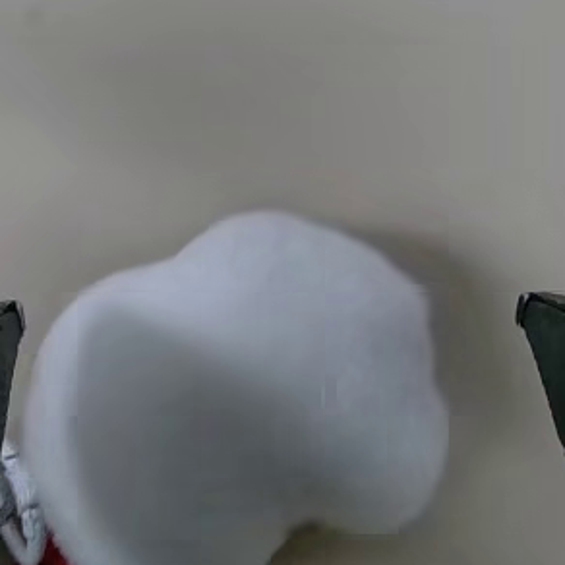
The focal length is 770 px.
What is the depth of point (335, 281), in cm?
11.2
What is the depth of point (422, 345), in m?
0.113
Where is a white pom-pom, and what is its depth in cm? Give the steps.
Position in the image: (240, 407)
Opposite edges: (40, 504), (428, 319)
Size in pixels = √((428 - 40)² + (504 - 319)²) = 430 px
Real size ≈ 6.3 cm
Distance from the camera = focal length × real size / size in pixels = 770 × 6.3 / 430 = 11.3 cm
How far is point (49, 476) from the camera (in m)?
0.107
